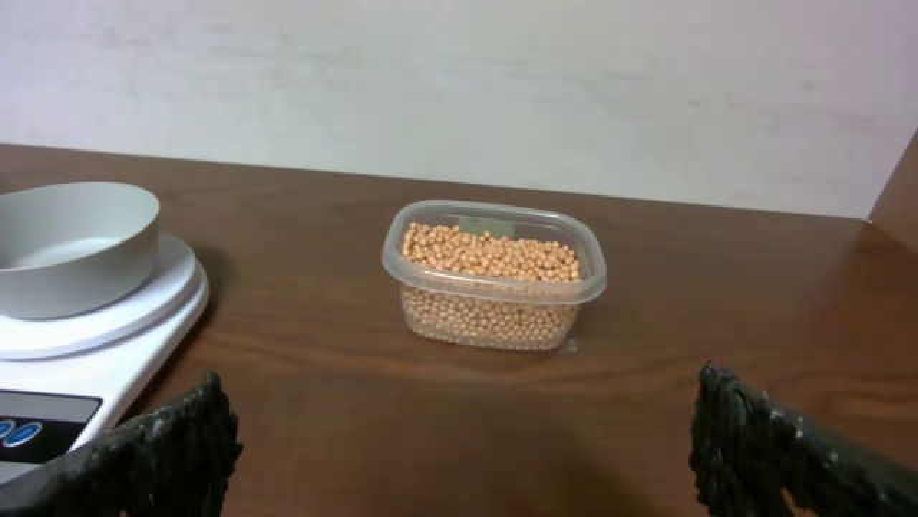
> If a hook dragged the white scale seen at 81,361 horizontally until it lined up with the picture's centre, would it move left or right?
right
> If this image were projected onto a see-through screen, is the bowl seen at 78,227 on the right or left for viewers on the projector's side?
left
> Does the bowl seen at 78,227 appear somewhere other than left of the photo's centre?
no
